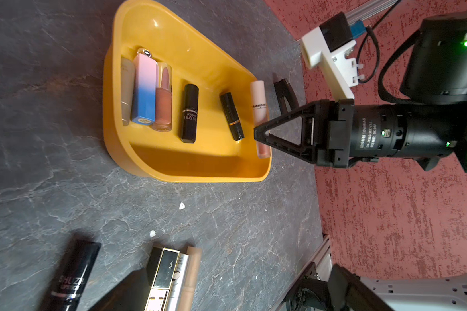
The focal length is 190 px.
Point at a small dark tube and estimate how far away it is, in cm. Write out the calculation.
Position in the image: (66, 290)
Opposite edges: (51, 286), (80, 297)
Size in pixels = √((80 - 51)² + (297 - 286)²) = 31 px
Real size ≈ 2.4 cm
Distance = focal length × real size / size in pixels = 190 × 2.4 / 31 = 14.7 cm
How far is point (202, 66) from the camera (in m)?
0.274
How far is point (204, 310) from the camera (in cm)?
27.2
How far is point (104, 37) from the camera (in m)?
0.206
